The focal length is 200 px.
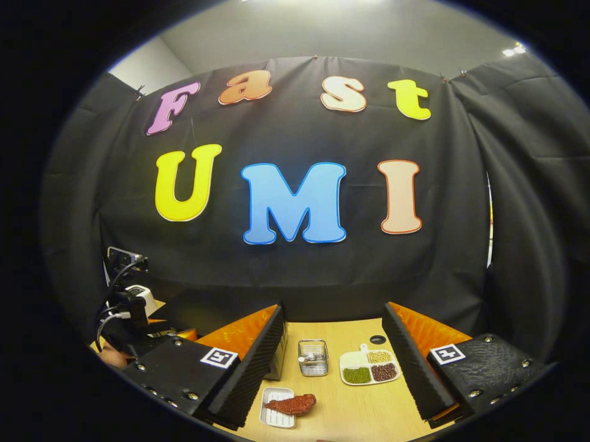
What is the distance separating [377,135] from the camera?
0.56 meters

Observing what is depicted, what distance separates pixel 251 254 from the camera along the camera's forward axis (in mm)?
603

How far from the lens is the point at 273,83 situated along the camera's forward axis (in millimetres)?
589

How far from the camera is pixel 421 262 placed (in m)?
0.56

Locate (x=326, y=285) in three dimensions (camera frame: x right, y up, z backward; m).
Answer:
(0.096, -0.234, -0.586)

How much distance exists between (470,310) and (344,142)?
885mm

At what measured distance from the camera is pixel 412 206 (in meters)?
0.56

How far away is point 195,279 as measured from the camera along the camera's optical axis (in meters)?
0.62

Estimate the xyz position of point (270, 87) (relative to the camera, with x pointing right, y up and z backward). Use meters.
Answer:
(-0.125, 0.579, -0.587)

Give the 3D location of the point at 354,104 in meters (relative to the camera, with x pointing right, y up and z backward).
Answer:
(0.191, 0.482, -0.569)

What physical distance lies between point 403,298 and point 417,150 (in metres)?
0.61

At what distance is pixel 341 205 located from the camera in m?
0.58

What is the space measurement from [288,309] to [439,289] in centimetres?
55.8

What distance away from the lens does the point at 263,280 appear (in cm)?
60.2

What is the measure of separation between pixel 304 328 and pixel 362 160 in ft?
2.14

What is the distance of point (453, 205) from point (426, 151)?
24.6 cm

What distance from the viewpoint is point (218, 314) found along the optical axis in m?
0.61

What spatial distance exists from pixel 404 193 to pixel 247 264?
0.57 metres
